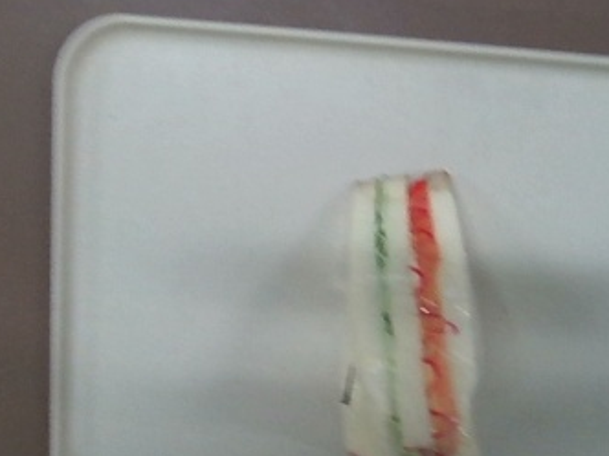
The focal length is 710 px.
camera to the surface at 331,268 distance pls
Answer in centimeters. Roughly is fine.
36 cm or so.
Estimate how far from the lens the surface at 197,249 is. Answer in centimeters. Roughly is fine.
37 cm.
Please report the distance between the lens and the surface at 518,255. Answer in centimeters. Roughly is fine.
35 cm or so.
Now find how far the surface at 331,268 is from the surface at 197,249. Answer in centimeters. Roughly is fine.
It comes to 7 cm.
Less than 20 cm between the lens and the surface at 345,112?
no
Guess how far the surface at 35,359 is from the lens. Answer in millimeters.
Roughly 381 mm from the viewpoint.
